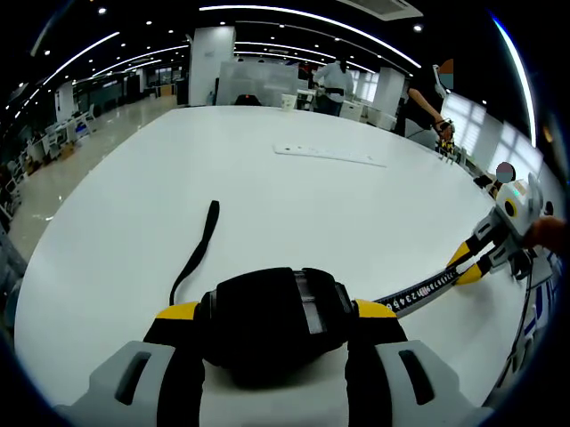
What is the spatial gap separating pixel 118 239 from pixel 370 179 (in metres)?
0.460

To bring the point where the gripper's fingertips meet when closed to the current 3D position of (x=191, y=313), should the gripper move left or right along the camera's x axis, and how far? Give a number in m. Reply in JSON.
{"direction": "left", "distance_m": 0.050}

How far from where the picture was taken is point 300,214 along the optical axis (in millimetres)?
251

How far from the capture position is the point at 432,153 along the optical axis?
956mm

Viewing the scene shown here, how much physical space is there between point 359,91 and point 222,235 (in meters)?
6.960

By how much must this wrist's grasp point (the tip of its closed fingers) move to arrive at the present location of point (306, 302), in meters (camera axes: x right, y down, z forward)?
(0.008, -0.022, -0.039)

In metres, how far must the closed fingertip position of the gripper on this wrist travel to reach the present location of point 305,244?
0.105

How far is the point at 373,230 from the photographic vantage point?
246 mm

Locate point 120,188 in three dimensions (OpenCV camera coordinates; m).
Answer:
(-0.288, -0.053, 0.246)

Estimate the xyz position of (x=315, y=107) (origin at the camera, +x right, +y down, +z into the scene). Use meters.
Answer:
(0.524, -1.653, 2.450)

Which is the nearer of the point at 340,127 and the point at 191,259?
the point at 191,259

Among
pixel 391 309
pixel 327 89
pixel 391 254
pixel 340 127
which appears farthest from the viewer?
pixel 327 89

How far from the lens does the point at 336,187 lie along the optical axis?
12.59 inches

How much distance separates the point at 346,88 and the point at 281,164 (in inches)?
106.93

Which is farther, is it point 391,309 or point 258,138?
point 258,138

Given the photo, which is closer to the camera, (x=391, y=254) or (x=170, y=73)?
(x=391, y=254)

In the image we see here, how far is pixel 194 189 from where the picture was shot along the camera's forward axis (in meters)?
0.263

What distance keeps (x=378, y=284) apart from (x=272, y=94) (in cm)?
104.8

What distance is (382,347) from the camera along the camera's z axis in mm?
56

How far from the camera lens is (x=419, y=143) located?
1.079m

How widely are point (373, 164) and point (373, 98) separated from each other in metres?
6.335

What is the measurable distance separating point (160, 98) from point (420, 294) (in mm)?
6068

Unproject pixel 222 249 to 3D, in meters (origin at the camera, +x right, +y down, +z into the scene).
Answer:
(-0.062, 0.034, 0.193)

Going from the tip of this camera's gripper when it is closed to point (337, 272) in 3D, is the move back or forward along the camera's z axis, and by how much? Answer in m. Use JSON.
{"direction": "forward", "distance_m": 0.073}

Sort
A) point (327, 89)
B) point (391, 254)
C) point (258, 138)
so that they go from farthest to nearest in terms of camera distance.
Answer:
point (327, 89) → point (258, 138) → point (391, 254)

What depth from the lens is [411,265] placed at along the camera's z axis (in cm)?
20.4

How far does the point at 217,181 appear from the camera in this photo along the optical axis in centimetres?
28.5
